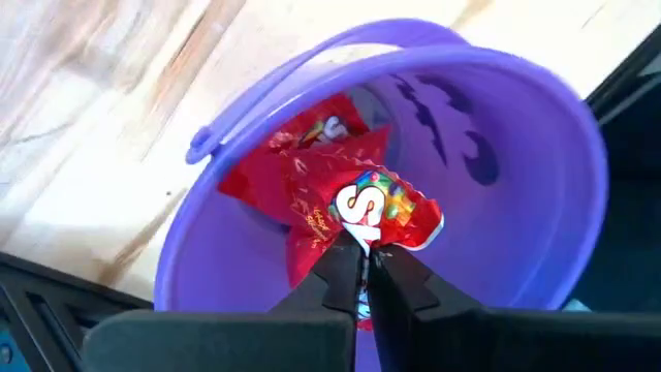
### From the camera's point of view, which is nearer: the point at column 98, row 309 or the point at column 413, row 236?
The point at column 413, row 236.

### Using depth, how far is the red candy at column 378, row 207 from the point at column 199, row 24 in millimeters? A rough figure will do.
125mm.

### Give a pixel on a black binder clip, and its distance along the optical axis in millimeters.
I can't tell, because I don't see any black binder clip.

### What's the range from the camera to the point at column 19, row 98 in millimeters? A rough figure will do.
149mm.

